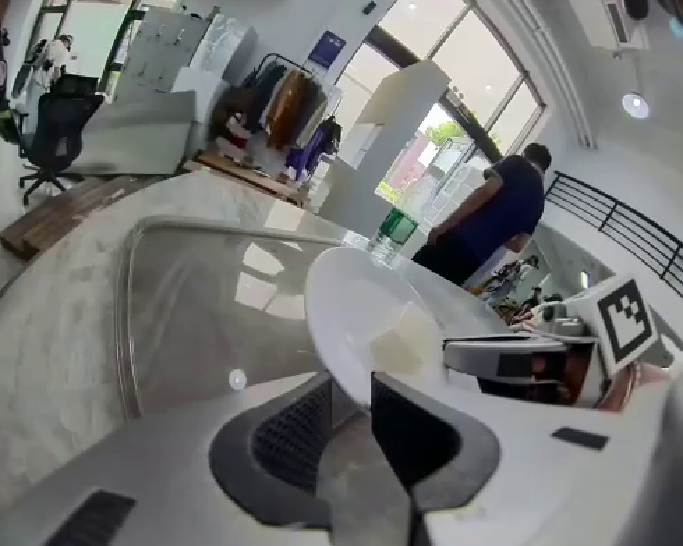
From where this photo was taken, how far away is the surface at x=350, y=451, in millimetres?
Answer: Maybe 131 millimetres.
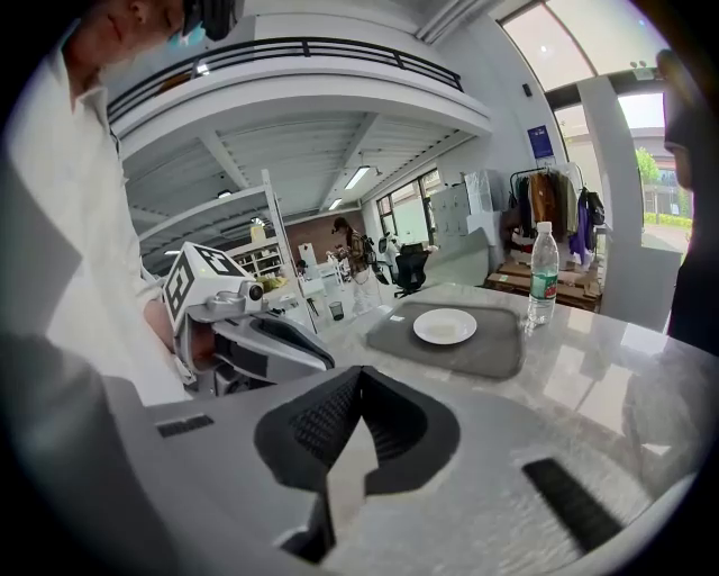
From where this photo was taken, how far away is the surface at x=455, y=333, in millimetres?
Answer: Maybe 361 millimetres.
